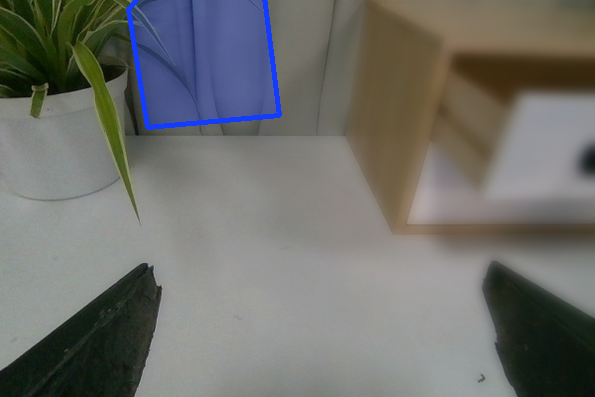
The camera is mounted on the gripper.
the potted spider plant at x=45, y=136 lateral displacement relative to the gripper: 25.2 centimeters left.
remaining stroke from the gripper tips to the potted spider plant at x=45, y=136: 31.0 centimeters.
